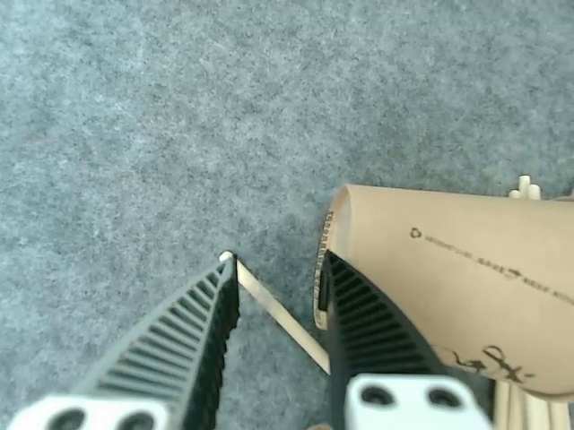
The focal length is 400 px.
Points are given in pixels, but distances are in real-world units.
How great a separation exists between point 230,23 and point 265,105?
3.7cm

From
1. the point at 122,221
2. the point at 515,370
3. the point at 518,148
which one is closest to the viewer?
the point at 515,370

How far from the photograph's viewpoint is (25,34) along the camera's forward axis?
0.153 m

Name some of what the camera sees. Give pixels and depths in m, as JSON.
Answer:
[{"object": "single chopstick", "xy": [279, 313], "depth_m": 0.160}]

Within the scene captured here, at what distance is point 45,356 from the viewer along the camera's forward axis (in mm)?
145

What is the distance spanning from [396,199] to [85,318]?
0.391ft

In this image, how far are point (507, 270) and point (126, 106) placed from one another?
144 mm

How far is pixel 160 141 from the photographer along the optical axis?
0.523 feet

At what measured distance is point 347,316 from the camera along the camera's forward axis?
0.329 feet

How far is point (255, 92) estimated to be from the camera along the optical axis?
0.169 m

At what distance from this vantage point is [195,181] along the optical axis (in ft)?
0.527

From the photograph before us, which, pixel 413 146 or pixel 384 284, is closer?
pixel 384 284

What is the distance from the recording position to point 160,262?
156mm

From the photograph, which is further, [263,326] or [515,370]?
[263,326]

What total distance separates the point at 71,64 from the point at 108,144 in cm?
3.4

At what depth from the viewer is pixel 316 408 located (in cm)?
16.1

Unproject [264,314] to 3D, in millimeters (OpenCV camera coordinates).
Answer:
(-9, 39, 161)

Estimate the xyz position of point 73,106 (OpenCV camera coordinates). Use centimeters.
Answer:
(-8.1, -4.2, 15.5)
